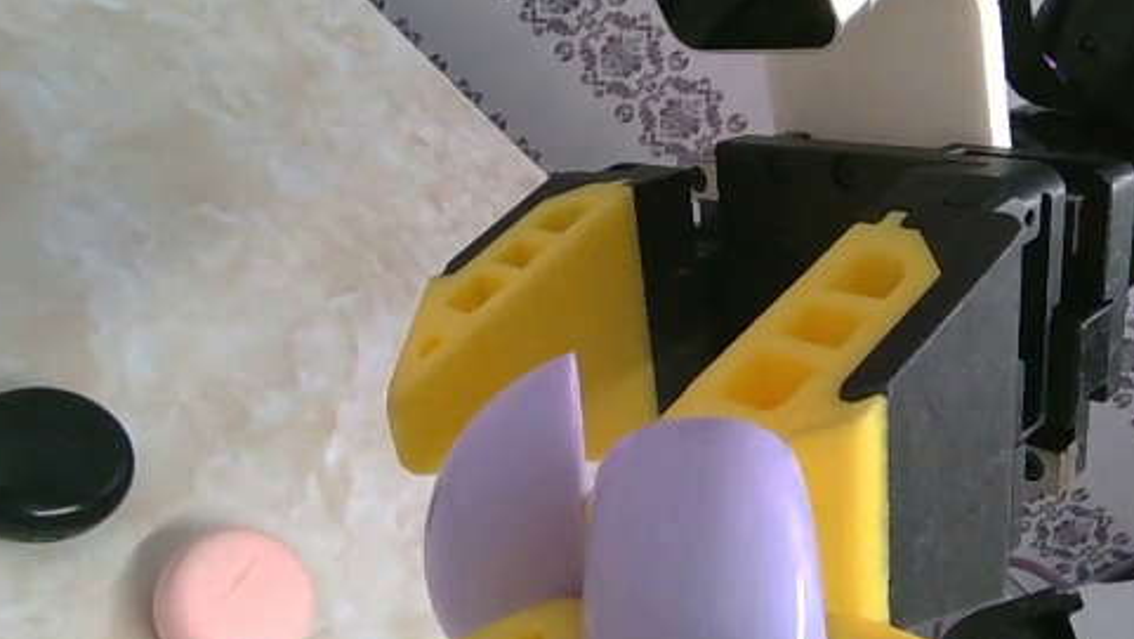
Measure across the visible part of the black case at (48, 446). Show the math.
Actual size ≈ 4.7 cm
Opposite edges: (48, 387), (48, 541)
Size in pixels = 541 − 387 = 154 px
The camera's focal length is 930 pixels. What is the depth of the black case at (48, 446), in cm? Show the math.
Distance = focal length × actual size / size in pixels = 930 × 4.7 / 154 = 28.4 cm
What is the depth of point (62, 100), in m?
0.374
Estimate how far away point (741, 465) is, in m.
0.078
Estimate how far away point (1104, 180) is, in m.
0.151
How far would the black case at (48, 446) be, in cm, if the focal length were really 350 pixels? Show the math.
Distance = focal length × actual size / size in pixels = 350 × 4.7 / 154 = 10.7 cm
